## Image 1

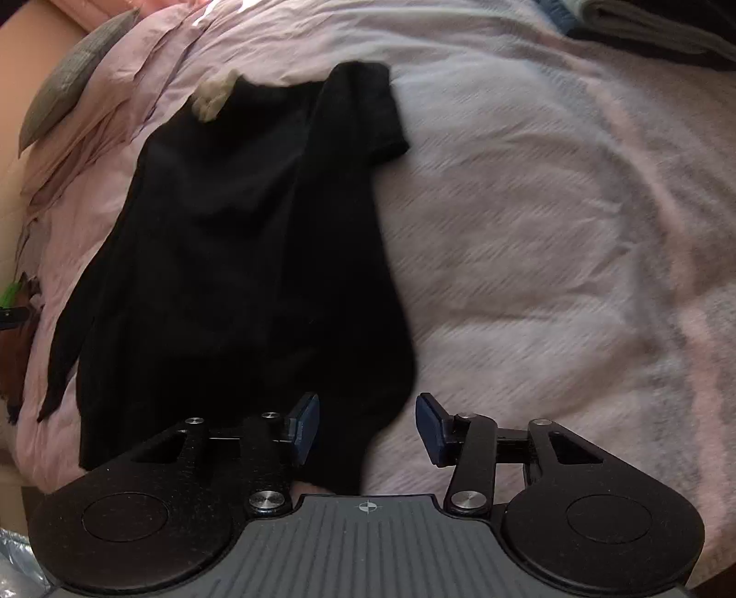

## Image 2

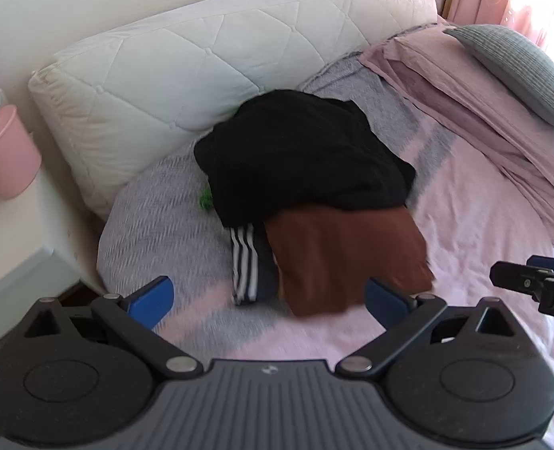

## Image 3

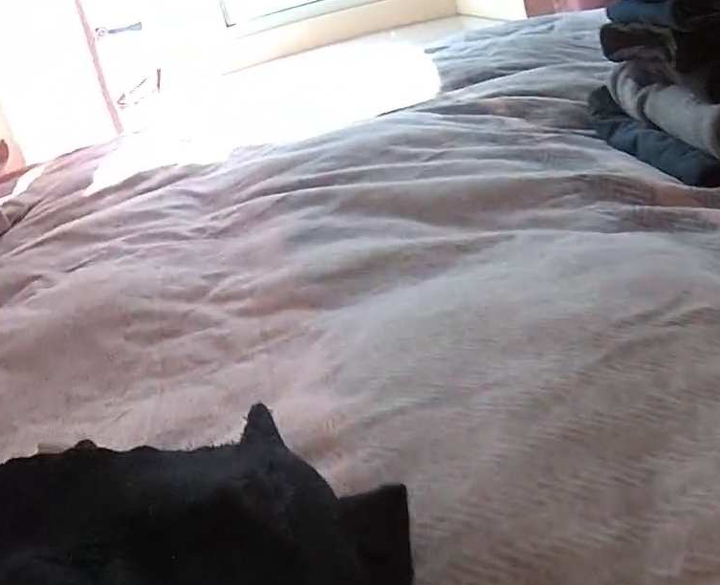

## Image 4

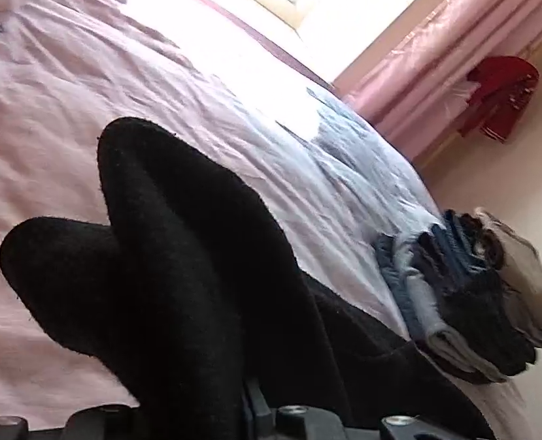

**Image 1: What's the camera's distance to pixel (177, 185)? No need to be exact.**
0.29 m

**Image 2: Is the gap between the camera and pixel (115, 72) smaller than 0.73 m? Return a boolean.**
true

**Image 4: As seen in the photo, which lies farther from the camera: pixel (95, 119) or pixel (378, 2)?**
pixel (378, 2)

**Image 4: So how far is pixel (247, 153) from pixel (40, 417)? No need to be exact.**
0.57 m

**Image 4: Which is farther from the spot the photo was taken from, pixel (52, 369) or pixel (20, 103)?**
pixel (20, 103)

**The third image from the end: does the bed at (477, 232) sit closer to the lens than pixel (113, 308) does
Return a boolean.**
false

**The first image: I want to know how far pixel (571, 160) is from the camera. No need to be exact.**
0.16 m

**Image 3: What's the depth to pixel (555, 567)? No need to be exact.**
0.21 m

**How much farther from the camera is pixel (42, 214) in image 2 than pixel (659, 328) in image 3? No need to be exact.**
0.10 m

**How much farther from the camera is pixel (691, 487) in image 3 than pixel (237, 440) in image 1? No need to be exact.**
0.14 m

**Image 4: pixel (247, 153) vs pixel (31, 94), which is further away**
pixel (247, 153)

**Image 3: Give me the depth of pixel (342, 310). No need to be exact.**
0.44 m

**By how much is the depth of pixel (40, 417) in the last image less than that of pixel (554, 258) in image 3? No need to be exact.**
0.14 m

